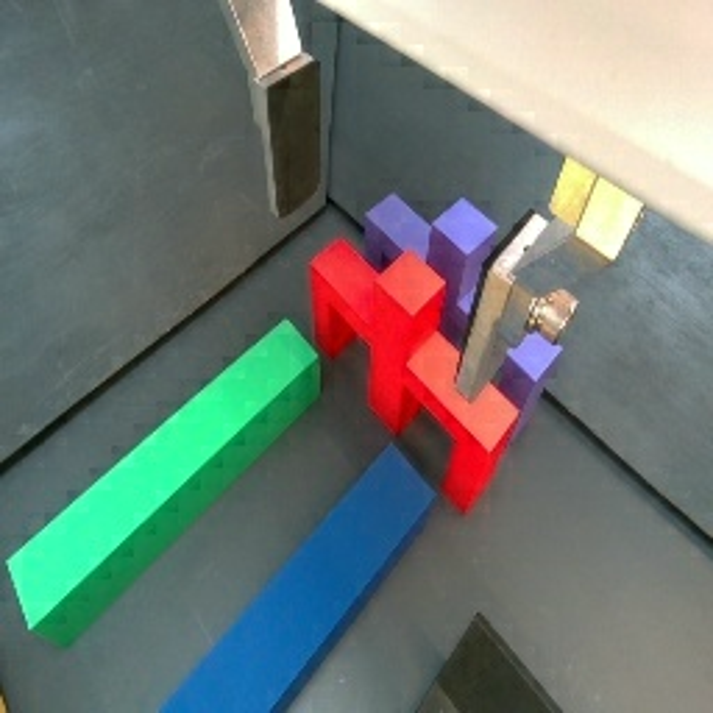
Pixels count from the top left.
<question>quick q: pixel x=611, y=628 farther from cam than pixel x=260, y=207? (Y/N)</question>
<answer>N</answer>
<question>how far away is pixel x=101, y=32 from the camera in this shot
Use meters.</question>
<answer>0.296m</answer>
<question>Between pixel x=416, y=313 and pixel x=240, y=82, which is at greater depth?</question>
<answer>Pixel x=240, y=82</answer>
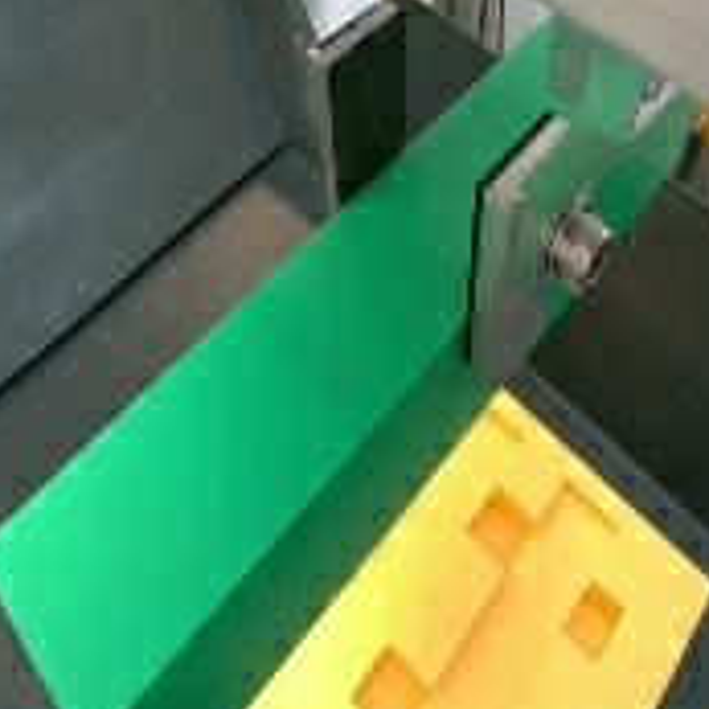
<question>quick q: pixel x=92, y=547 farther from cam than pixel x=670, y=47? (Y/N)</question>
<answer>Y</answer>
<question>how far away is pixel x=383, y=641 from the camera in this shot
Use meters.</question>
<answer>0.365m</answer>
<question>Between pixel x=252, y=526 and pixel x=514, y=690, which is at greater depth?</question>
<answer>Pixel x=514, y=690</answer>
